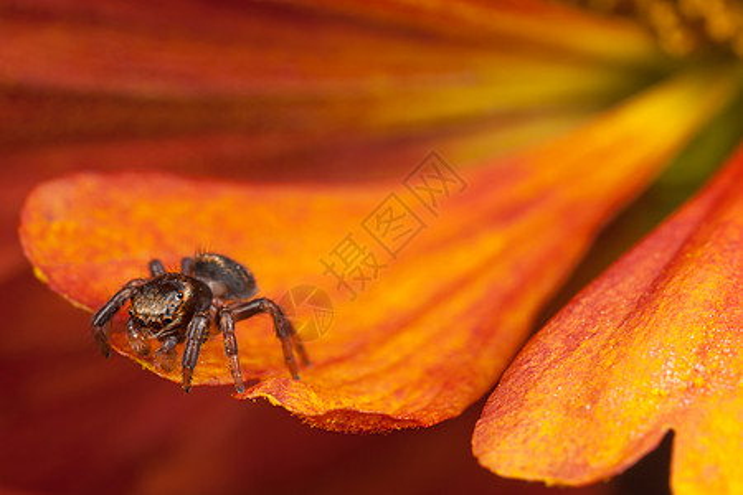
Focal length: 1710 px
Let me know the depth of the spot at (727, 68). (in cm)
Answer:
6.1 cm
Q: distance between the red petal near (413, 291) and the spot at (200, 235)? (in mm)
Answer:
7 mm
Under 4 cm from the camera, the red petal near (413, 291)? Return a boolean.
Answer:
false
